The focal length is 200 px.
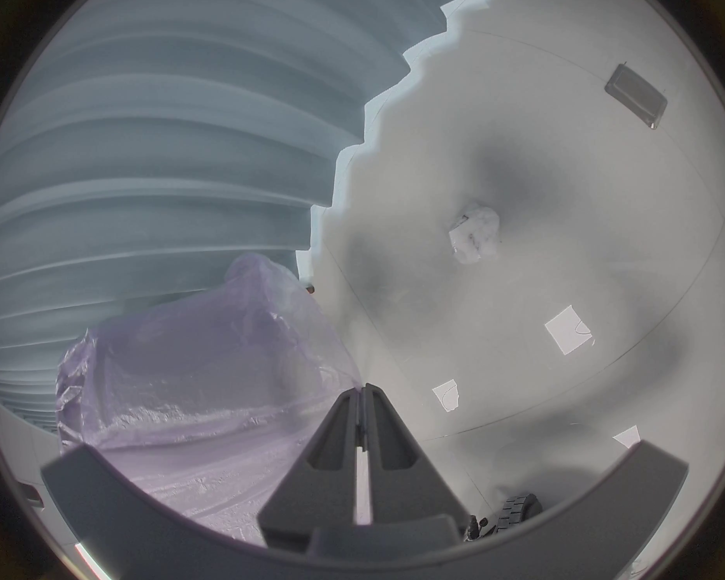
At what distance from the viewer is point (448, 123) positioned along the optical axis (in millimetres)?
330

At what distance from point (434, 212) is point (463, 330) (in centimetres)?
25.3

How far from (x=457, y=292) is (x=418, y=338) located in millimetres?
150

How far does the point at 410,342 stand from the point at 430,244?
0.791 ft

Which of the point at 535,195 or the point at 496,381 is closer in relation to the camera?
the point at 535,195

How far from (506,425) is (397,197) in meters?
0.57

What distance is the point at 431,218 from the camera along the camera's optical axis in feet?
1.33

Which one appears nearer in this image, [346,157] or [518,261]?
[518,261]

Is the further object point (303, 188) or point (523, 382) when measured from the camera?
point (303, 188)

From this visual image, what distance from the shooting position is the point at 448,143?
0.34 m

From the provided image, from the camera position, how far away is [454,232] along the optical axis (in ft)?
0.95

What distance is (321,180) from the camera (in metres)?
0.55

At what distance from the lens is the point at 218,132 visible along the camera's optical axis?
0.33 meters

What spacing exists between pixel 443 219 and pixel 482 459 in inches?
22.26

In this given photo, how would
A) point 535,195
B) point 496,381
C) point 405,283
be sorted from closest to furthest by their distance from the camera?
point 535,195
point 496,381
point 405,283

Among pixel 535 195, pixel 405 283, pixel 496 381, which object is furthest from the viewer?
pixel 405 283

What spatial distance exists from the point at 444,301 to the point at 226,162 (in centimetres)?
58.8

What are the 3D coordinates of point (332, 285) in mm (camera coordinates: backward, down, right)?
(-695, -17, -104)

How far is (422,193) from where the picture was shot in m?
0.41

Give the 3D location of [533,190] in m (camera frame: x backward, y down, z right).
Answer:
(-0.252, -0.168, 0.288)

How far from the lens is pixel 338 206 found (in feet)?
2.04

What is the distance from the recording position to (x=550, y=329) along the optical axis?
0.851 ft

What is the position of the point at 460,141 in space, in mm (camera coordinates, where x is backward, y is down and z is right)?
(-324, -301, 197)
